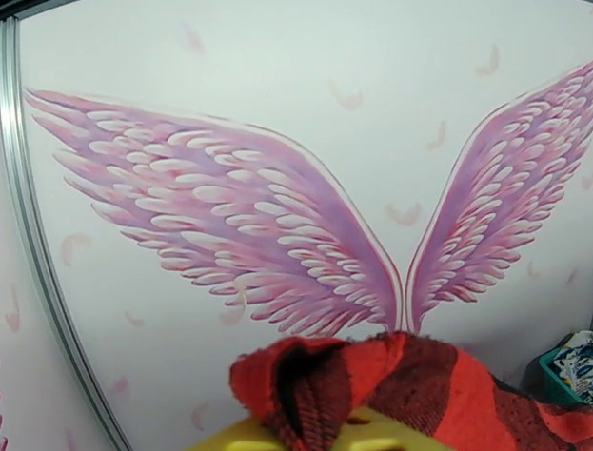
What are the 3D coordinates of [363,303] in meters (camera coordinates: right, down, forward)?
(0.113, 0.134, 0.677)

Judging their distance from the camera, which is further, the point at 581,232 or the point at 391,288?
the point at 581,232

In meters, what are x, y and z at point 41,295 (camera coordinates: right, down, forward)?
(-0.417, 0.116, 0.541)

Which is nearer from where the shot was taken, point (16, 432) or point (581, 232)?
point (16, 432)

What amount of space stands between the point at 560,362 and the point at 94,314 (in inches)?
38.88

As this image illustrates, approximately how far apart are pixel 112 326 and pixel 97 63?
42.4 cm

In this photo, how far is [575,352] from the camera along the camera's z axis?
2.446ft

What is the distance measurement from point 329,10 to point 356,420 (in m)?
0.586

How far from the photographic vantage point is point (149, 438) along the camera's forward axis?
685 millimetres

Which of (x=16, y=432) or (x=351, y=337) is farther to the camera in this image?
(x=351, y=337)

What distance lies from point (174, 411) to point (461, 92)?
0.773 meters

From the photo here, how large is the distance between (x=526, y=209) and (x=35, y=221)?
2.872 feet

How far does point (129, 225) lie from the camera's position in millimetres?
574

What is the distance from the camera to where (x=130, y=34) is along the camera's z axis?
497 millimetres

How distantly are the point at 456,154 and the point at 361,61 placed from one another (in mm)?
226

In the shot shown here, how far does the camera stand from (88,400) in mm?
605

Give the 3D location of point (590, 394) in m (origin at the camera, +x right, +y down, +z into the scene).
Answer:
(0.684, 0.408, 0.672)

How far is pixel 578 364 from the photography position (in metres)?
0.724

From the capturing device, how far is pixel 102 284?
1.935 ft

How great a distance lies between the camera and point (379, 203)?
24.89 inches

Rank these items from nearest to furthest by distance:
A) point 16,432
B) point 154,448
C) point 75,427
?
point 16,432, point 75,427, point 154,448

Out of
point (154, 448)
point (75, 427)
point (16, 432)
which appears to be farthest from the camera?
point (154, 448)

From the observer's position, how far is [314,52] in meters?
0.551
